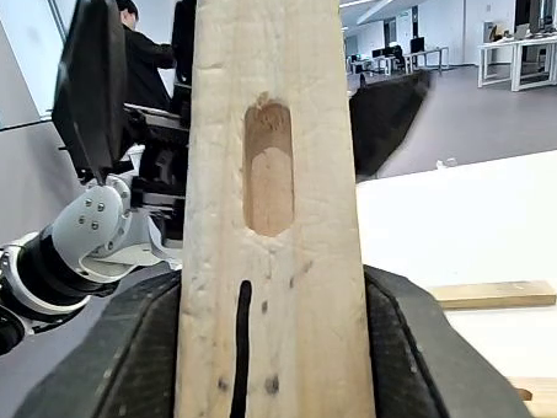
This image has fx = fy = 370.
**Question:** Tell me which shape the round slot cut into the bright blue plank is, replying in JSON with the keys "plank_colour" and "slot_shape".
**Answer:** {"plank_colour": "pale wood, not bright blue", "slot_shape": "elongated with rounded ends, not round"}

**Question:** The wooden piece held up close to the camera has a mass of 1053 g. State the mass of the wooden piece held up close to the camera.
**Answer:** The wooden piece has a mass of 1053 g.

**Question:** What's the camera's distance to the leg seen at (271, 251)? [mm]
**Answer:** 79 mm.

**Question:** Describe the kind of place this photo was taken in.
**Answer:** An indoor office or lab space

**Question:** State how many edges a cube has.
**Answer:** A cube has 12 edges.

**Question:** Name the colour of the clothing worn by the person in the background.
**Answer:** Black

